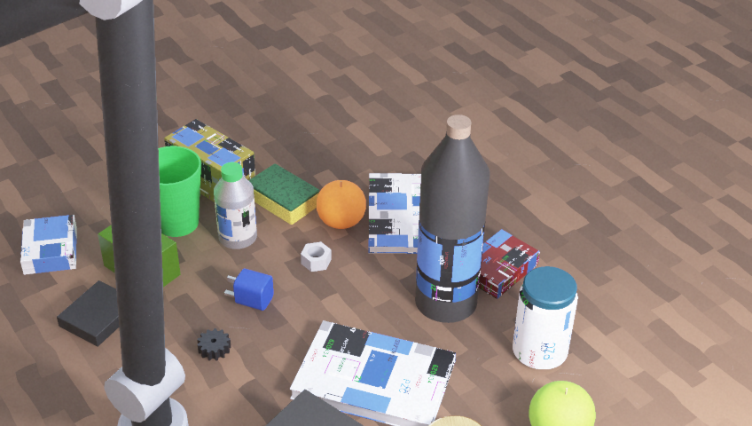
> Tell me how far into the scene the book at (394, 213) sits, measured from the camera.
1.72 m
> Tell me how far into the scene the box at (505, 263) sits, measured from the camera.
1.62 m
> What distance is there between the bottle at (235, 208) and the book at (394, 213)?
0.25 m
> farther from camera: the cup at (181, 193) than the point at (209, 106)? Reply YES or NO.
NO
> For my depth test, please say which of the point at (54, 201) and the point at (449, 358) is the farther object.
the point at (54, 201)
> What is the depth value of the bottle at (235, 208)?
1.62 m
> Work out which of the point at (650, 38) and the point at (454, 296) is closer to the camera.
the point at (454, 296)
